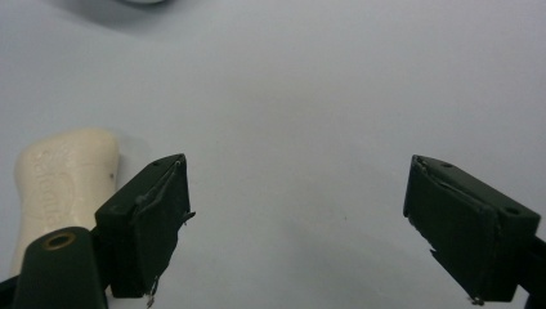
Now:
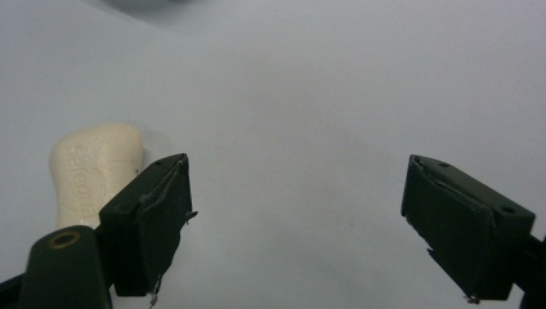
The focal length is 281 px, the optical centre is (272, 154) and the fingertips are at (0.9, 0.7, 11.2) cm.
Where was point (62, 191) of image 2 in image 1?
[26, 199]
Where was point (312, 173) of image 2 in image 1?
[304, 172]
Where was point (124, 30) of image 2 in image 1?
[100, 41]
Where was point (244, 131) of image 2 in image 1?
[227, 133]
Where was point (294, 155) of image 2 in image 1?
[283, 155]
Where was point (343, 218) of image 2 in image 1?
[340, 217]
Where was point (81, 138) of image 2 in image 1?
[50, 143]
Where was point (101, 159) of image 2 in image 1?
[70, 162]
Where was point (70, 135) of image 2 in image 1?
[38, 142]
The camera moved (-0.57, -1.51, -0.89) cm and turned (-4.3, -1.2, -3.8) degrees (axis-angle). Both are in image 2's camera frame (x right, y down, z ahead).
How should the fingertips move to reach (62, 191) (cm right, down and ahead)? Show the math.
Match in image 1: (26, 199)
Lens distortion: small
With the camera's turn undone = (26, 199) rotated by (4.3, 1.2, 3.8) degrees = (36, 161)
Disparity in y = 161 − 191 = -30 px
Pixels from centre = 161 − 154 = 7 px
Depth = (focal length × move down − pixels from centre × move ahead) / disparity = (281 × (-1.51) − 7 × (-0.89)) / (-30) = (-424.31 − (-6.23)) / (-30) = -418.08 / (-30) = 13.9 cm
Right of the camera = (x − centre x) × depth / focal length = (62 − 272) × 13.9 / 281 = -10.4 cm
Down from the camera = (y − centre y) × depth / focal length = (191 − 154) × 13.9 / 281 = 1.8 cm
Offset = (right, down, depth) − fingertips = (-10.4, 1.8, 13.9) − (0.9, 0.7, 11.2) = (-11.3, 1.1, 2.7) cm
Would the fingertips close on that exact spot? no
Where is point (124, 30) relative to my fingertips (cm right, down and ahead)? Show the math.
Match in image 1: (100, 41)
Lens distortion: small
With the camera's turn undone = (100, 41) rotated by (4.3, 1.2, 3.8) degrees = (111, 6)
Disparity in y = 6 − 30 = -24 px
Pixels from centre = 6 − 154 = -148 px
Depth = (focal length × move down − pixels from centre × move ahead) / disparity = (281 × (-1.51) − (-148) × (-0.89)) / (-24) = (-424.31 − 131.72) / (-24) = -556.03 / (-24) = 23.2 cm
Right of the camera ≈ -12.4 cm
Down from the camera ≈ -10.4 cm
Offset = (right, down, depth) − fingertips = (-12.4, -10.4, 23.2) − (0.9, 0.7, 11.2) = (-13.3, -11.1, 12.0) cm
Would the fingertips close on that exact spot? no
